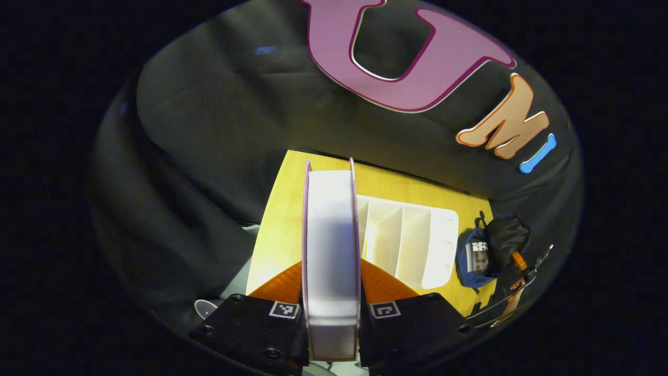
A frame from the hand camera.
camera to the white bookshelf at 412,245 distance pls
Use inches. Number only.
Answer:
15
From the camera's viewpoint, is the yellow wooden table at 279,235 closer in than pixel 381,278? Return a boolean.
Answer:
false
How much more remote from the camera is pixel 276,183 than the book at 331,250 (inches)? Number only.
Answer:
14
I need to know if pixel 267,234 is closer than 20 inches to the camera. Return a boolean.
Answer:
true
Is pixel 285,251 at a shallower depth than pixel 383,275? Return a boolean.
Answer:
false
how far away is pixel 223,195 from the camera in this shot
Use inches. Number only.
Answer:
20
